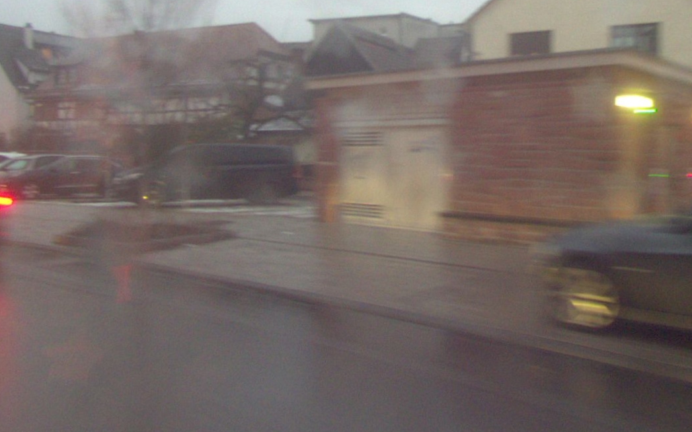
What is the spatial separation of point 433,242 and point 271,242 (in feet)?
9.36

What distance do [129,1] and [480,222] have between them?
718 cm

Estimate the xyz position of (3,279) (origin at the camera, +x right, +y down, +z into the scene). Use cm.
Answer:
(-456, 79, 941)

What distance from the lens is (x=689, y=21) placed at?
2148cm

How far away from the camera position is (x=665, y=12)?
2187 cm

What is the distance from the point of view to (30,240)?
32.1ft

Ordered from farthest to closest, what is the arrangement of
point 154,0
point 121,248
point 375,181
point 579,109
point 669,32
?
1. point 669,32
2. point 375,181
3. point 154,0
4. point 121,248
5. point 579,109

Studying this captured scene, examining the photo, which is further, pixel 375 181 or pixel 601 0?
pixel 601 0

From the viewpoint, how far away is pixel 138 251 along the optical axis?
11.1 meters

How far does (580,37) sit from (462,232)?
1556 centimetres

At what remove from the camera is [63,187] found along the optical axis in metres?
24.3

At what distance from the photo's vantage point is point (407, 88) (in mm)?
12437

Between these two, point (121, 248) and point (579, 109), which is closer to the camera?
point (579, 109)

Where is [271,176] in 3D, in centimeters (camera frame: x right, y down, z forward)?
(-224, -120, 2040)

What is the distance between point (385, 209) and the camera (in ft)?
42.7

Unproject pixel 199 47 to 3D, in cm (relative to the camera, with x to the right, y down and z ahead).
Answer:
(-277, -314, 1258)

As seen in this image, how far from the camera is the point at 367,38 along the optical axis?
40005mm

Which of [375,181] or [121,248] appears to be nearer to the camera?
[121,248]

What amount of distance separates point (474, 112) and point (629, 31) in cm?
1837

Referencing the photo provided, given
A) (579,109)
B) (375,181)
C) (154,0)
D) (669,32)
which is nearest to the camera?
(579,109)

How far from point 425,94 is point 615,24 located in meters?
14.2

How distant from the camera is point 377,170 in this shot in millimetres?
13092

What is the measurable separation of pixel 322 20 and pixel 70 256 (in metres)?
39.4
